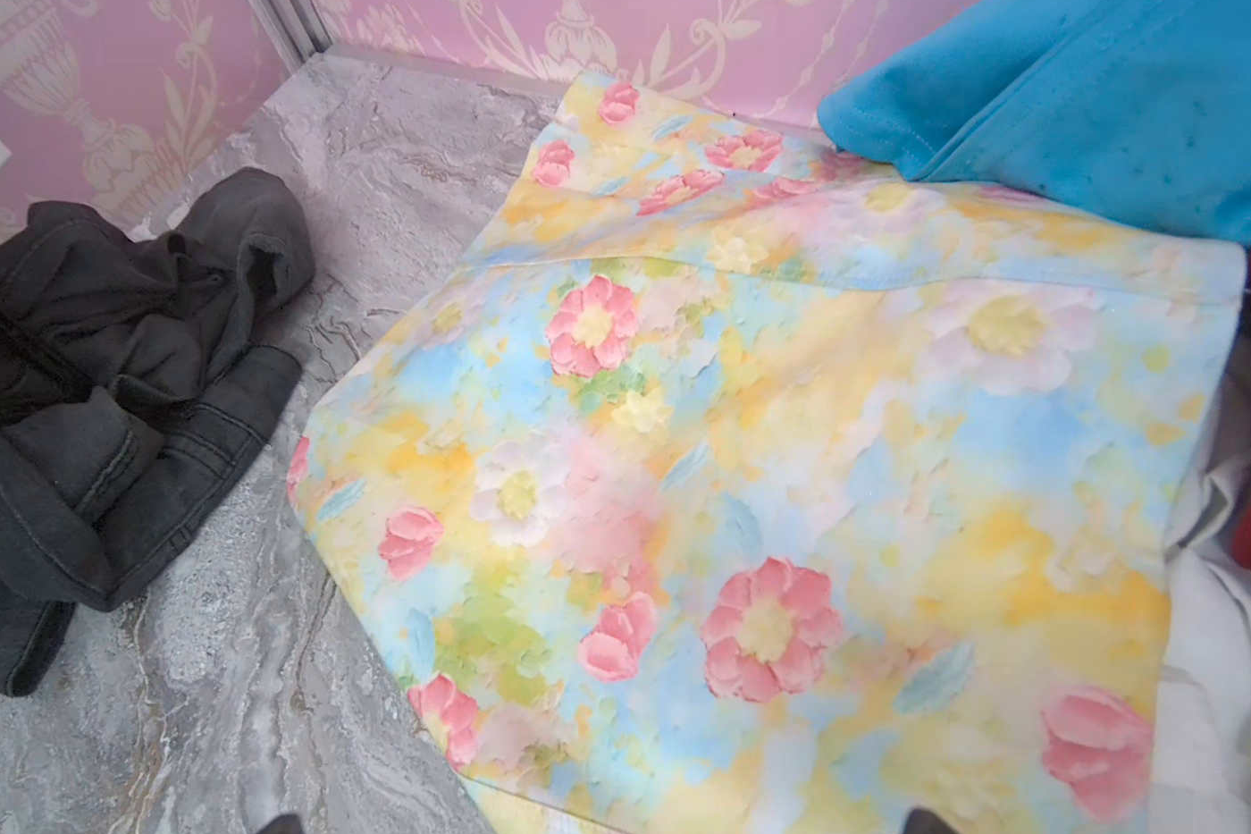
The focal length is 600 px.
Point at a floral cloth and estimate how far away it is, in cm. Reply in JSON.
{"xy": [732, 488], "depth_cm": 23.9}
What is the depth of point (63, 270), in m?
0.290
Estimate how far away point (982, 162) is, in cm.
26.3
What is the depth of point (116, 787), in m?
0.278
